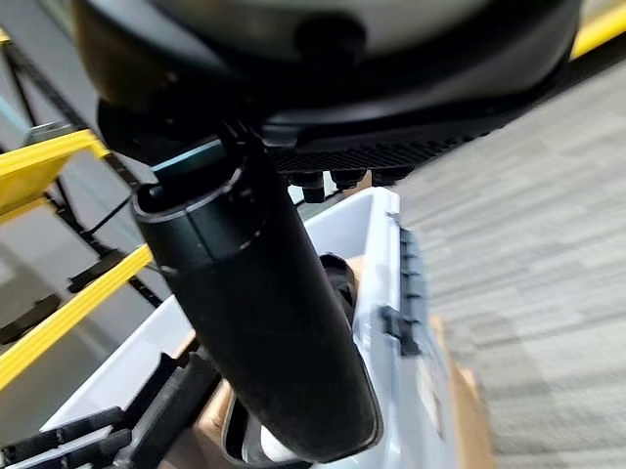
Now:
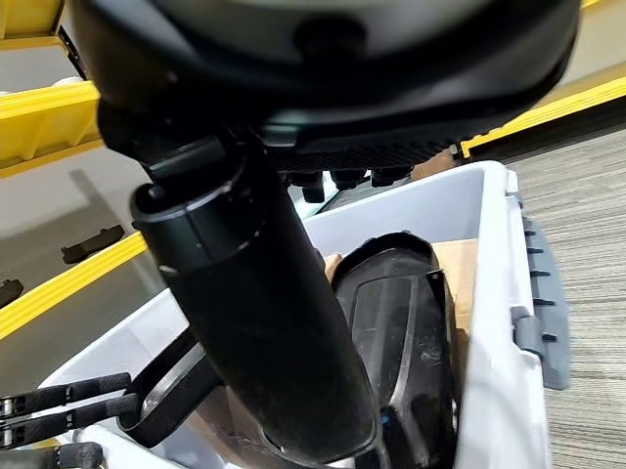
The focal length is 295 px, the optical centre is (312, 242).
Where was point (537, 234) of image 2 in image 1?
[415, 243]
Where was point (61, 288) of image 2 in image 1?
[2, 373]
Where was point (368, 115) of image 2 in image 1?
on the gripper
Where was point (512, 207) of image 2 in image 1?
[390, 225]
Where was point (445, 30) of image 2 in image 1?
on the gripper
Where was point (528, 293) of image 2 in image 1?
[398, 293]
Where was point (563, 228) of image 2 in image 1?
[472, 220]
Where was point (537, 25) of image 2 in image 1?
on the gripper
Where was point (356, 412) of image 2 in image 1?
on the gripper
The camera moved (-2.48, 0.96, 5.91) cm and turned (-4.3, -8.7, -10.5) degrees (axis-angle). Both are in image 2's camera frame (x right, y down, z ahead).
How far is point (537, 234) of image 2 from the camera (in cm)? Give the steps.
Same point in image 1: (415, 243)
Lens distortion: small
Corrected for the turn = (415, 243) rotated by (4.3, 8.7, 10.5) degrees = (468, 245)
Disparity in x = 468 - 537 = -69 px
Pixels from centre = 468 - 312 = 156 px
Depth = (focal length * move right - pixels from centre * move ahead) / disparity = (295 * (-2.48) - 156 * 5.91) / (-69) = (-731.6 - 921.96) / (-69) = -1653.56 / (-69) = 24.0 cm
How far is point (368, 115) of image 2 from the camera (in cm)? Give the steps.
Same point in image 1: it moves with the camera, so can't triangulate
Depth ~ 5.4 cm
